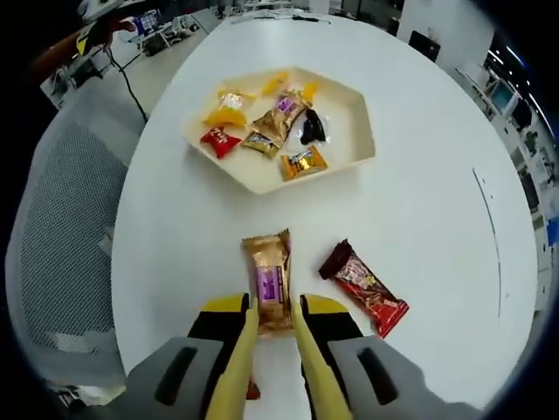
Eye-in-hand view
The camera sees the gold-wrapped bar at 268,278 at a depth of 136 mm.
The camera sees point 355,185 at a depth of 174 mm.
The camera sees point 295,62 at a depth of 285 mm.
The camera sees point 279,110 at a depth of 176 mm.
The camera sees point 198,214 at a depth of 169 mm.
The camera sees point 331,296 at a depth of 138 mm.
